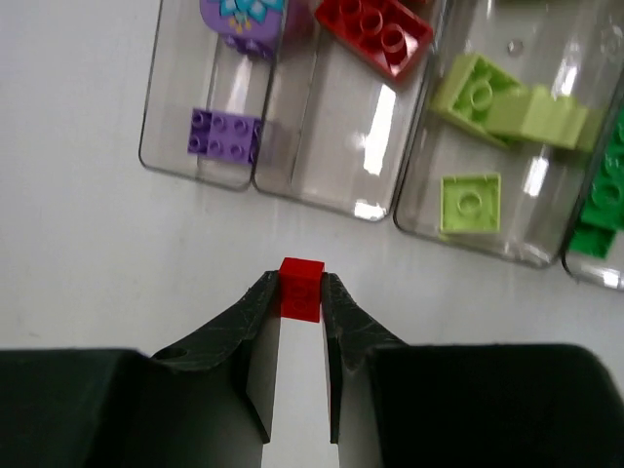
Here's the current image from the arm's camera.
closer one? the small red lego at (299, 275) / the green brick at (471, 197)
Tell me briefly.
It's the small red lego.

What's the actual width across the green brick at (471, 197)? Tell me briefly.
It's about 0.031 m across.

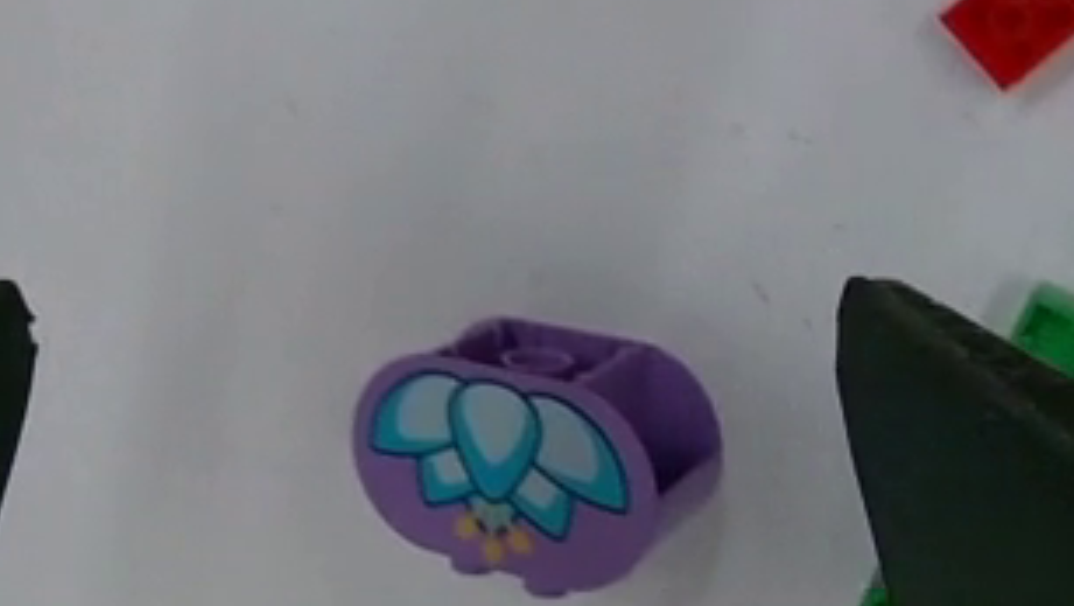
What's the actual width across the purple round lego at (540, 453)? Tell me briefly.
It's about 0.066 m across.

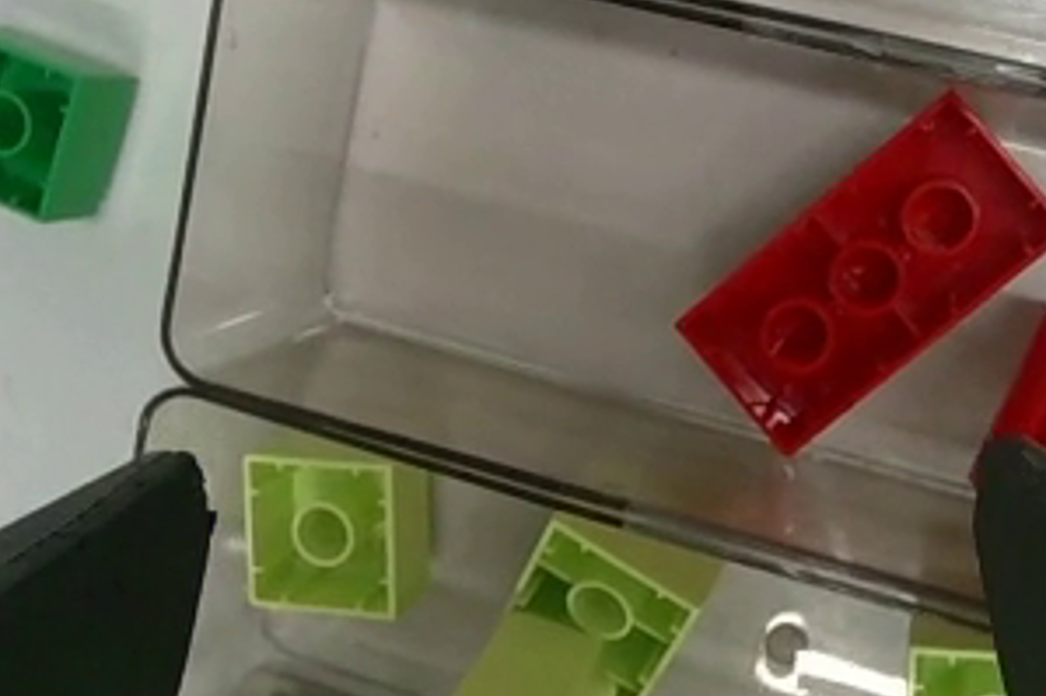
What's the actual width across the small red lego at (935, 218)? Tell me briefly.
It's about 0.030 m across.

